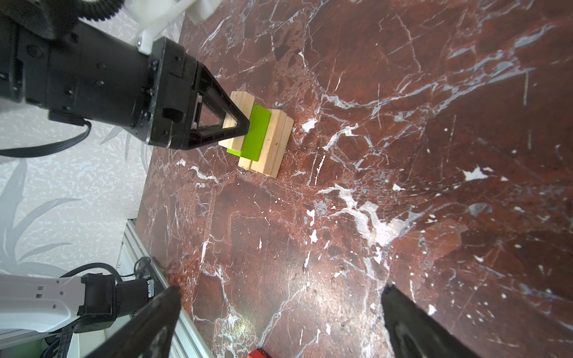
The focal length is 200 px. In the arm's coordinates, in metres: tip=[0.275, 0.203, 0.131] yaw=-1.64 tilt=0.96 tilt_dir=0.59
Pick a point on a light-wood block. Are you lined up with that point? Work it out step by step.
Light-wood block: at (263, 166)
Spot straight below the gripper: (365, 263)
Offset right in the picture: about -0.100 m
Offset up in the picture: about 0.101 m
Picture right, in the arm's axes = (cos(yaw), sin(yaw)) = (cos(-1.64), sin(-1.64)) = (-0.069, -0.998)
Picture up, in the arm's axes = (-sin(yaw), cos(yaw)) = (0.998, -0.069)
Move = offset right * picture right + offset up * picture up = -0.100 * (-0.069, -0.998) + 0.101 * (0.998, -0.069) = (0.108, 0.093) m
Target = tip + move = (0.275, 0.203) + (0.108, 0.093) = (0.383, 0.296) m
Length of the move = sqrt(0.108^2 + 0.093^2) = 0.143 m
Lined up (within 0.02 m)? 0.143 >= 0.02, so no
